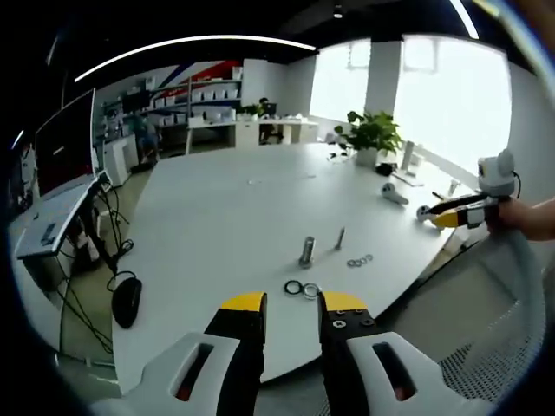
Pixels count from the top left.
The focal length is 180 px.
1. Taking the spot at pixel column 309, row 327 as the reference, how far behind it is the spot at pixel column 140, row 141 in depth? In mm, please. Answer in a sentence.
The front-to-back separation from the spot at pixel column 309, row 327 back to the spot at pixel column 140, row 141 is 2445 mm.
2. Straight-line distance, the spot at pixel column 408, row 289 to the spot at pixel column 199, row 294? In mm, please. Answer in a sentence.
The distance of the spot at pixel column 408, row 289 from the spot at pixel column 199, row 294 is about 428 mm.
3. The spot at pixel column 323, row 106 — depth? In mm, please. Answer in a sentence.
Relative to the camera, the spot at pixel column 323, row 106 sits at a depth of 3543 mm.
4. how far away is the spot at pixel column 276, row 294 from the camera in this shot
In mm, please. Answer in a sentence.
The scene depth at the spot at pixel column 276, row 294 is 304 mm.
5. distance camera the spot at pixel column 440, row 149
In mm, please. Answer in a sentence.
The distance from the camera to the spot at pixel column 440, row 149 is 1751 mm.
6. how far away is the spot at pixel column 408, row 289 from the camera in this shot
In mm, please. Answer in a sentence.
The depth of the spot at pixel column 408, row 289 is 316 mm.
